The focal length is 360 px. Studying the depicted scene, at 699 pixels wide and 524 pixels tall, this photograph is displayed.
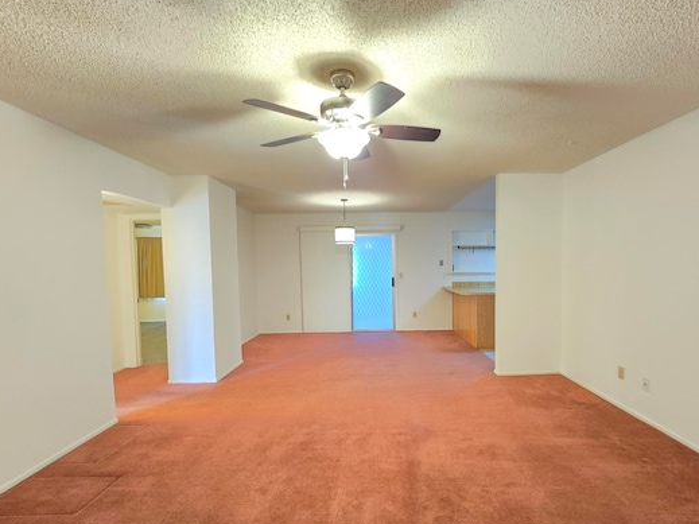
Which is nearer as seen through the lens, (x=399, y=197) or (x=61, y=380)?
(x=61, y=380)

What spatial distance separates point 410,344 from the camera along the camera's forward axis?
5777 mm

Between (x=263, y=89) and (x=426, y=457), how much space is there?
2.49 meters

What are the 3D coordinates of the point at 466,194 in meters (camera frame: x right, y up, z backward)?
(1.73, 0.97, -5.22)

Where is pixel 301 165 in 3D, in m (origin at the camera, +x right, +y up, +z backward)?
(-0.45, 0.93, -3.62)

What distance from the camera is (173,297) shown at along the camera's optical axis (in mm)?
4176

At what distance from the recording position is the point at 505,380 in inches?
150

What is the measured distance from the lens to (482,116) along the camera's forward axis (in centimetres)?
243

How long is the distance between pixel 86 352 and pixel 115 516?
1.41m

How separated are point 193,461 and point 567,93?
3.29 m

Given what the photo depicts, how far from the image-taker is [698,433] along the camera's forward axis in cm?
218

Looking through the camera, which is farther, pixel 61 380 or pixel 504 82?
pixel 61 380

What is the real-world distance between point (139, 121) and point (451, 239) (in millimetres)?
5536

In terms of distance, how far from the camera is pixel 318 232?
7.14 m

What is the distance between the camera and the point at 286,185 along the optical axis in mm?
4538

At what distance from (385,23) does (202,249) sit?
3265mm

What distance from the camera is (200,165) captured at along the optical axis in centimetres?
371

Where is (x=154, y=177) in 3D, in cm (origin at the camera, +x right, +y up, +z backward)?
(-194, 84, -387)

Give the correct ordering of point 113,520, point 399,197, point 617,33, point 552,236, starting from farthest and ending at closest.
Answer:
point 399,197 → point 552,236 → point 113,520 → point 617,33

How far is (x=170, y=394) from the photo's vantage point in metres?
3.84

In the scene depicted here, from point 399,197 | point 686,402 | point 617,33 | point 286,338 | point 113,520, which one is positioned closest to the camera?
point 617,33

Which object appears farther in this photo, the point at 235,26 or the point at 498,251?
the point at 498,251

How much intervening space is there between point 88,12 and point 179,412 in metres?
2.96
